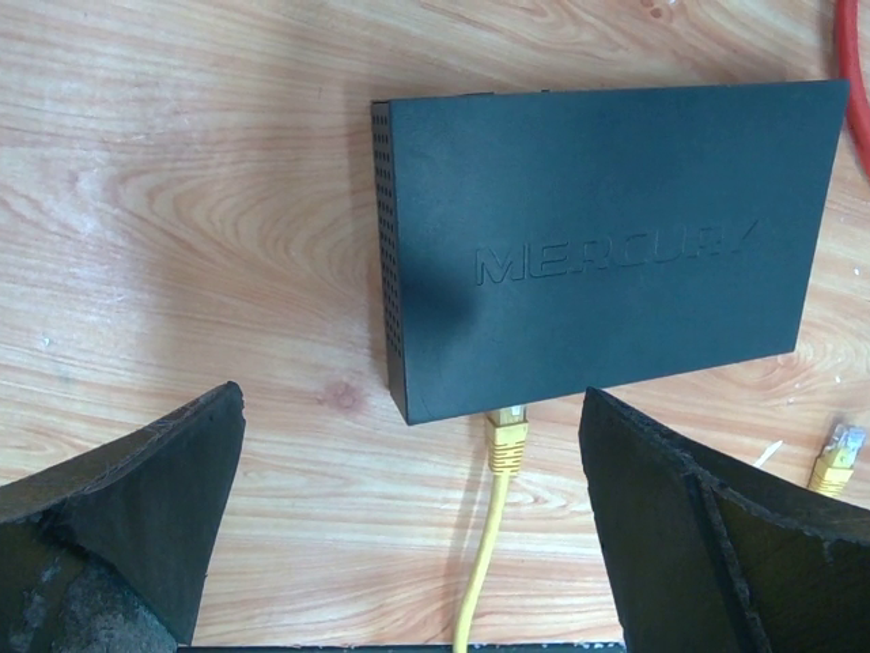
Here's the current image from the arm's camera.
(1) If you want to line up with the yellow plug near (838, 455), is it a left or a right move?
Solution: My answer: right.
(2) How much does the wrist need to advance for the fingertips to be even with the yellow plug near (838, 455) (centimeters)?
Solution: The yellow plug near (838, 455): 5.2 centimeters.
